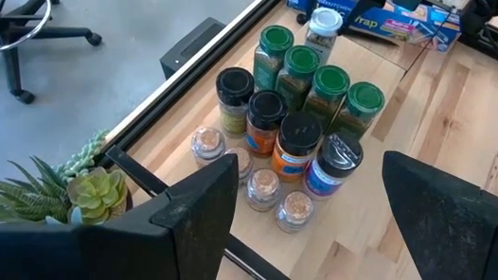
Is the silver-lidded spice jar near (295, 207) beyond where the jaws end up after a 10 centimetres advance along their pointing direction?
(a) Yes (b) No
(a)
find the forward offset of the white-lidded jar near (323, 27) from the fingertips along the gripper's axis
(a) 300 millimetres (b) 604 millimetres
(a)
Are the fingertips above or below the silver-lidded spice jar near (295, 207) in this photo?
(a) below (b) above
(b)
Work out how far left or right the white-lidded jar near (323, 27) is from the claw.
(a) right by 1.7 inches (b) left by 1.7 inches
(a)
